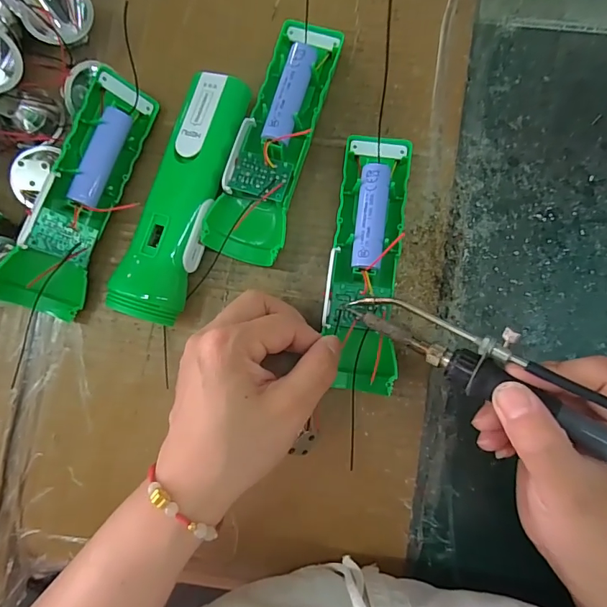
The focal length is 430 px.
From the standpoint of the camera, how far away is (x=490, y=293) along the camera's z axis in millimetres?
285

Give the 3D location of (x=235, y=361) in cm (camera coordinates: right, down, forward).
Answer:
(-3.2, 2.7, 20.4)

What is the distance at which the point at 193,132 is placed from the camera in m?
0.265

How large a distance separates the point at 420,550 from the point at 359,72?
31.6cm

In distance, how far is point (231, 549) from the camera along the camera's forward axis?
27.8cm

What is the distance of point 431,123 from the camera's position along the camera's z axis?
284mm

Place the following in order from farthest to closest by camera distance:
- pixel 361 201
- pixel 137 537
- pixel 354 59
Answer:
pixel 354 59, pixel 361 201, pixel 137 537

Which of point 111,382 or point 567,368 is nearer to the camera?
point 567,368

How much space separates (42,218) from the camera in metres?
0.259

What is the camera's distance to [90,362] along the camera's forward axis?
0.291m

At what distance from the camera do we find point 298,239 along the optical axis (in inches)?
11.40

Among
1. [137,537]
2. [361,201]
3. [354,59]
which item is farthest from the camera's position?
[354,59]

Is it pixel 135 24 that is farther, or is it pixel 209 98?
pixel 135 24

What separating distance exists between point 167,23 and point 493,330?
306mm

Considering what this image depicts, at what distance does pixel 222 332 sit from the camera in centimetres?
20.9

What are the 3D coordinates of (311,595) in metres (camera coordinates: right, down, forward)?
(0.004, 0.152, 0.224)

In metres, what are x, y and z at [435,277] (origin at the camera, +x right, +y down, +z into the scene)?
(0.086, -0.017, 0.282)

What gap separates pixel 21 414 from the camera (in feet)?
0.931

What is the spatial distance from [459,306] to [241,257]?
147 mm

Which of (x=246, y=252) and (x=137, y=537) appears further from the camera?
(x=246, y=252)

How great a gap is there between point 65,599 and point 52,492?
111 millimetres

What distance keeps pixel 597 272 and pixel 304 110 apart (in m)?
0.217

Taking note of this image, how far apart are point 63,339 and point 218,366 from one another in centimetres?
15.1
